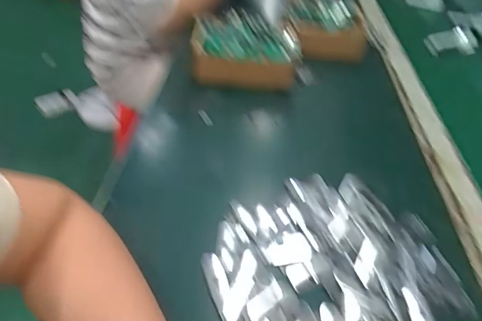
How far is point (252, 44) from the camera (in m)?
0.618
